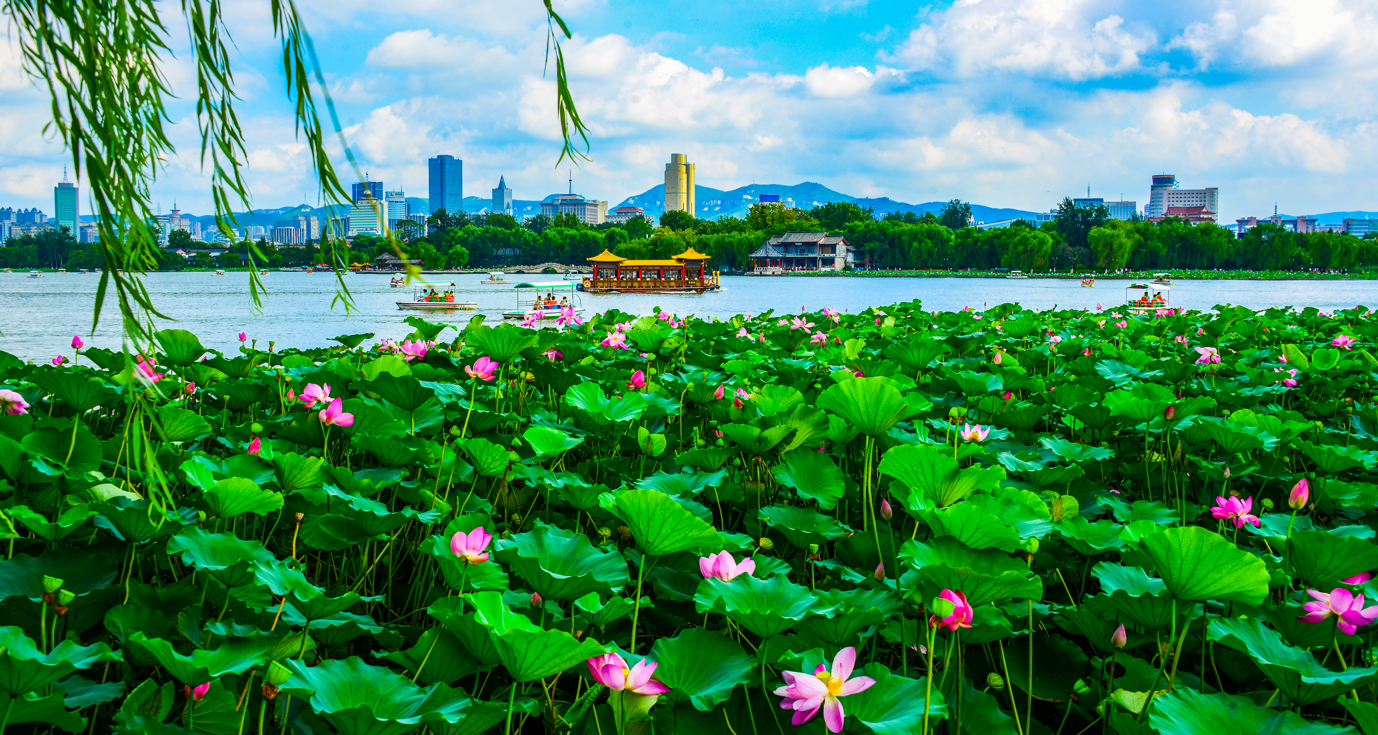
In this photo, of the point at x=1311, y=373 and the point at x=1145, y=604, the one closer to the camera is the point at x=1145, y=604.
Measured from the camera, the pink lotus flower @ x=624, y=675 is 2.54 meters away.
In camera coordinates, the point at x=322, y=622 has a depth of 2.66 meters.
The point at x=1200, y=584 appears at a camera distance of 2.61 meters.
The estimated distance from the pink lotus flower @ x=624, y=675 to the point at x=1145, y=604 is 1.46 meters.
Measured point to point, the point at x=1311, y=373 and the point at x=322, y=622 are 3.60 meters apart.
